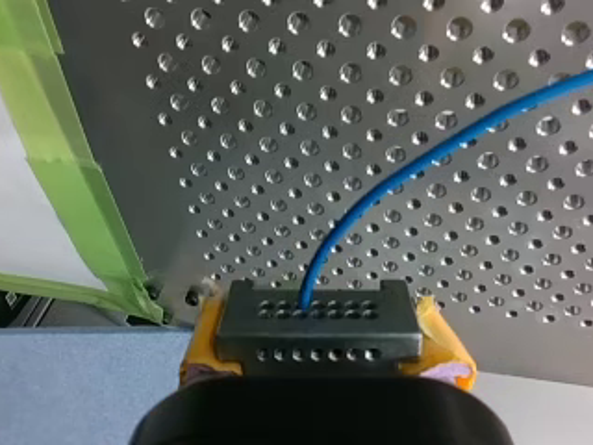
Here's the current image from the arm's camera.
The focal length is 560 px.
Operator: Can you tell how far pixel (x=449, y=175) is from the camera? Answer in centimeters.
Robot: 25.8 cm.
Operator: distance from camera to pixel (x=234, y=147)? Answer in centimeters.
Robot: 27.6 cm.
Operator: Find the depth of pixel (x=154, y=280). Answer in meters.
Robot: 0.381 m.
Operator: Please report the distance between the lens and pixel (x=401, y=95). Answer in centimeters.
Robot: 23.3 cm.
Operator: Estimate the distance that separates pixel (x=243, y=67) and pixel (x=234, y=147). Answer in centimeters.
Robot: 4.6 cm.
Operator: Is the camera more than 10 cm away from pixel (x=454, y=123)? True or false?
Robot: True.
